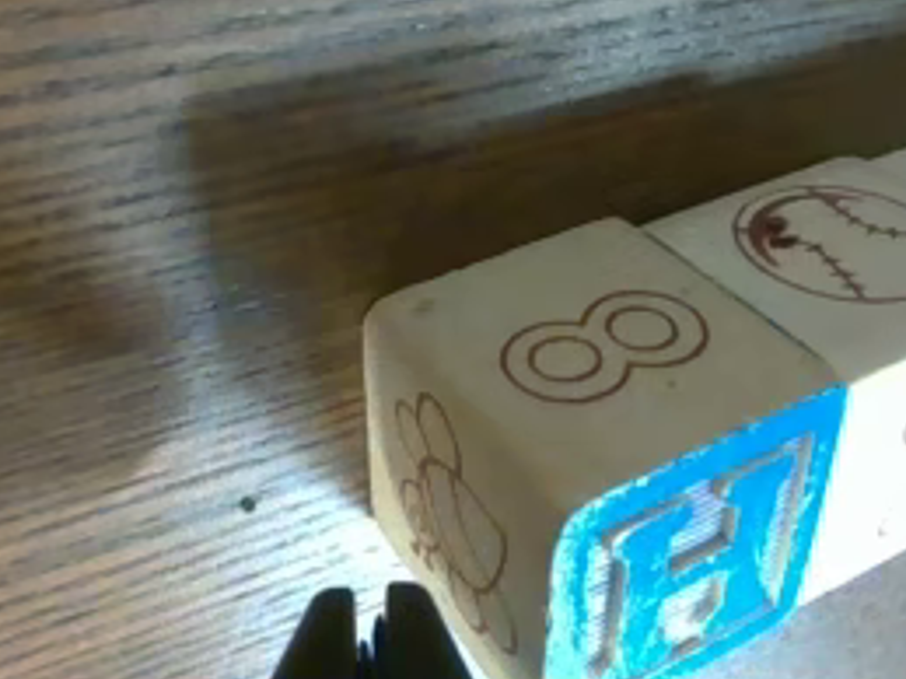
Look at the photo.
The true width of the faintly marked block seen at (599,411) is 4.1 centimetres.
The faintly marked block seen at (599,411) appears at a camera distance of 9.1 centimetres.
